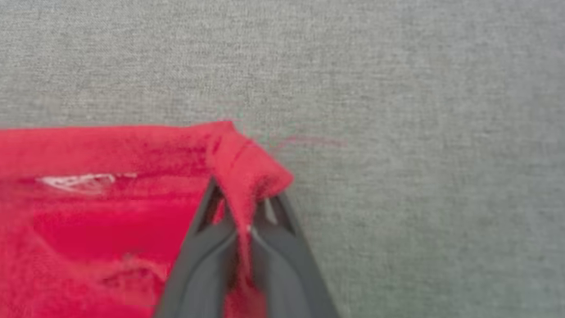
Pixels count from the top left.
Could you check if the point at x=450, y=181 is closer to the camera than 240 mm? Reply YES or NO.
YES
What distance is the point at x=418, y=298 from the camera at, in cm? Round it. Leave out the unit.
13
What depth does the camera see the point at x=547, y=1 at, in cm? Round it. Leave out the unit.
17
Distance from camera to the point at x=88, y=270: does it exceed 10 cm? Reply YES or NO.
YES
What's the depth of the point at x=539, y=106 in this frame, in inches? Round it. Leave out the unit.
6
